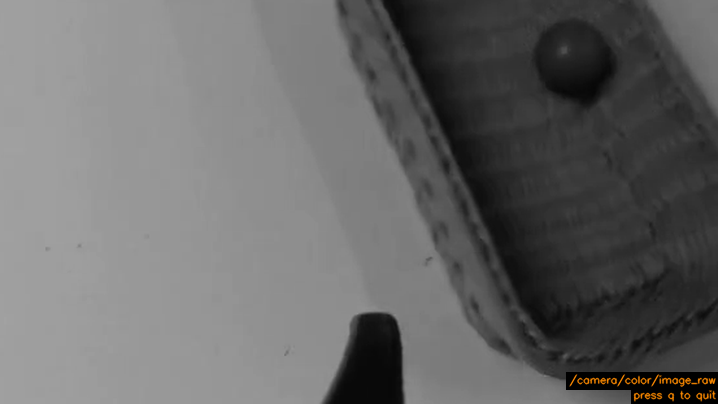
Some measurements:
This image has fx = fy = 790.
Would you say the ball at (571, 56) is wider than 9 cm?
No.
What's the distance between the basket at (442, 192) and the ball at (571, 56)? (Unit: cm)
About 15 cm.
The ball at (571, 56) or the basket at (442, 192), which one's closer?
The basket.
